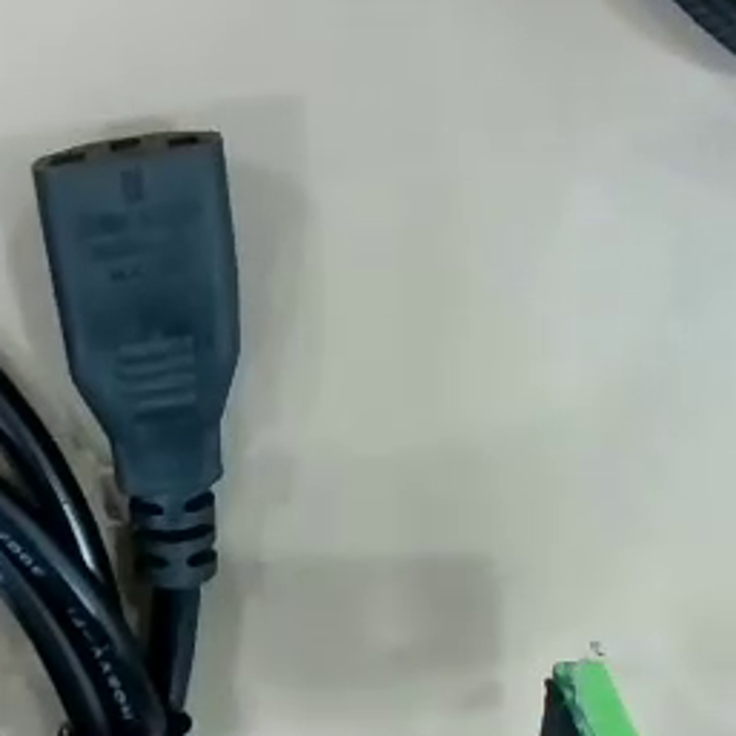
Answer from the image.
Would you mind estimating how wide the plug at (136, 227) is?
2.0 cm
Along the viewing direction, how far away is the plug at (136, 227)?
12.0 cm
